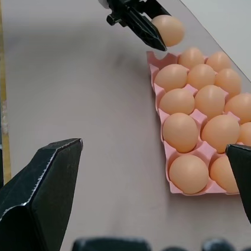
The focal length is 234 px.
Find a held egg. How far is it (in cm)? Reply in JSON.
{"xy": [168, 30], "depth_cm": 32.0}
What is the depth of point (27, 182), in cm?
6.2
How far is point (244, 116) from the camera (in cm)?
28.8
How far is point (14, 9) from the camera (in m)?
0.424
